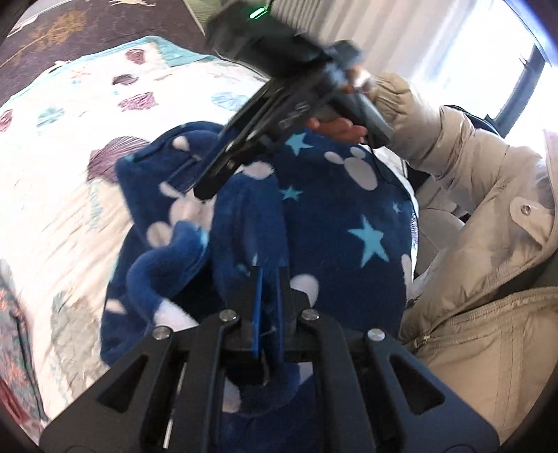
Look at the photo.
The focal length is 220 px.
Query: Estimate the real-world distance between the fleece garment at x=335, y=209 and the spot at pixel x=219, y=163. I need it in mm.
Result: ~124 mm
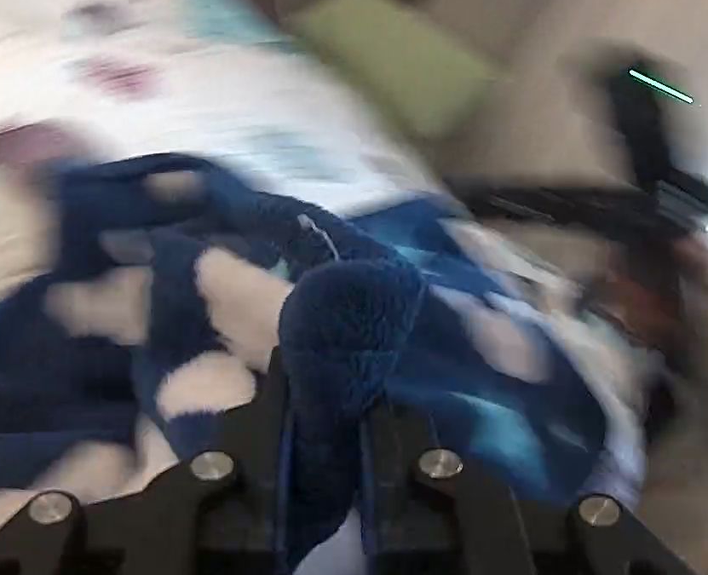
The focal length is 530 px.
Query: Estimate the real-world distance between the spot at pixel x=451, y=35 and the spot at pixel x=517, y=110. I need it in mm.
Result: ~284 mm
